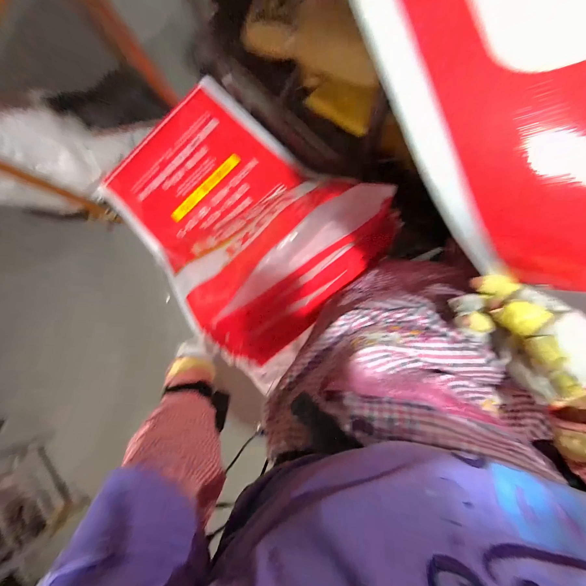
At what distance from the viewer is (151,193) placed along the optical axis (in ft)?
2.997

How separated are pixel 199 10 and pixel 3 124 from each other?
640 millimetres

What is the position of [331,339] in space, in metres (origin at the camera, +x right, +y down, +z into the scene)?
(0.056, 0.067, 0.359)

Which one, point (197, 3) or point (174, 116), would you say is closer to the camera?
point (197, 3)

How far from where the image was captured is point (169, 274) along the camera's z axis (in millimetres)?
692

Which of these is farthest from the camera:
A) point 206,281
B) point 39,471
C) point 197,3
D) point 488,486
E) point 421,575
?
point 39,471

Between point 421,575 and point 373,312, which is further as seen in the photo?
point 373,312

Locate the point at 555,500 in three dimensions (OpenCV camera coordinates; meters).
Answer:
(0.147, 0.116, 0.138)

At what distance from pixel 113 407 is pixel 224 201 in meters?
1.593

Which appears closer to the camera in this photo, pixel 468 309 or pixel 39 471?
pixel 468 309

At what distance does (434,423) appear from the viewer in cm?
22.2

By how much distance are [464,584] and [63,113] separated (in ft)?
4.428

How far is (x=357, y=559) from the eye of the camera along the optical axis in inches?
4.51

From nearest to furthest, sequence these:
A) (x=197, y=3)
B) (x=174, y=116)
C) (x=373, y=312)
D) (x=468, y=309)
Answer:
(x=468, y=309)
(x=373, y=312)
(x=197, y=3)
(x=174, y=116)

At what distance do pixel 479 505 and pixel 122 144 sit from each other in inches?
54.42

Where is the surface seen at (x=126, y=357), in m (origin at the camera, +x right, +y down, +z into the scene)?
(-1.098, 0.424, 1.638)

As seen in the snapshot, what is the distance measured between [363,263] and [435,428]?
468 mm

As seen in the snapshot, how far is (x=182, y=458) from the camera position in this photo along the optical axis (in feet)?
0.895

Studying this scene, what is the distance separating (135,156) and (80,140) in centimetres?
19.2

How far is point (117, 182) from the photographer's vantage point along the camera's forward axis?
0.913 meters

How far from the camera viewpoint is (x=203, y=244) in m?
0.742

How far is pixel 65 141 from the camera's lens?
848 millimetres

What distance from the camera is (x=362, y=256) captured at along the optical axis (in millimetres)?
627
